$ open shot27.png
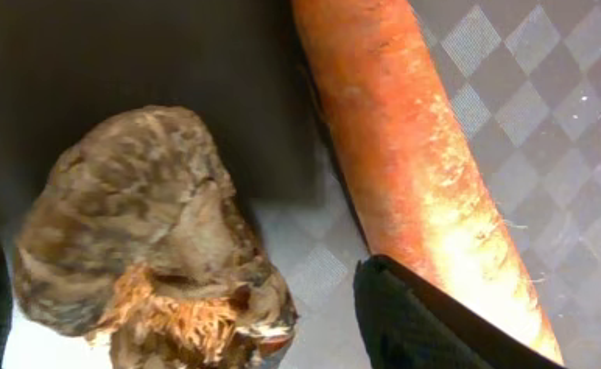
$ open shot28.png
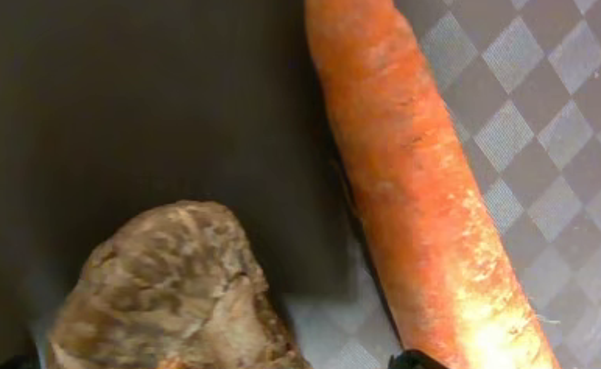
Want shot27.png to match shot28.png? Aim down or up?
up
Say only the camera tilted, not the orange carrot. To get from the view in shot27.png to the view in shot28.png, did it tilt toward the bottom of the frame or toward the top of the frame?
toward the top of the frame
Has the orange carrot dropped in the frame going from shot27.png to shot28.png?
yes
